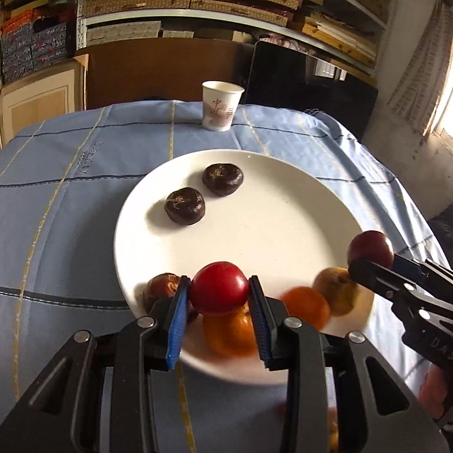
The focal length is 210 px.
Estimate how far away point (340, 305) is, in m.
0.146
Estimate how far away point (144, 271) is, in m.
0.158
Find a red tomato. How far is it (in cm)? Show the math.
Pixel: (218, 290)
Edge pixels: (190, 288), (248, 288)
Size in pixels = 248 - 190 = 58 px
Real size ≈ 3.2 cm
Distance from the camera = focal length · real size / size in pixels = 210 · 3.2 / 58 = 11.6 cm
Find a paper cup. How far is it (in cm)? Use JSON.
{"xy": [220, 96], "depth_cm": 31.0}
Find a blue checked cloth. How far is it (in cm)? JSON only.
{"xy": [56, 225], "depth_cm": 19.1}
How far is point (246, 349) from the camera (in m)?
0.117
